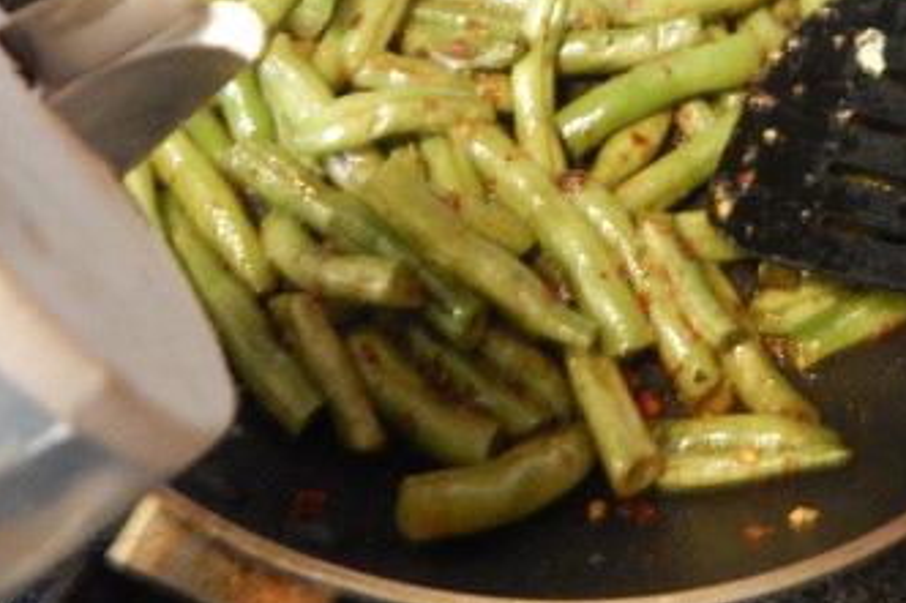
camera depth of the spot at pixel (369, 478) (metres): 0.393
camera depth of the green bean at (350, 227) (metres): 0.425
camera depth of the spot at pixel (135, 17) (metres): 0.263
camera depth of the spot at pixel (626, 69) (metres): 0.468
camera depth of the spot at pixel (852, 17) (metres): 0.424
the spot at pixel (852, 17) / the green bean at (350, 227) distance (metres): 0.136
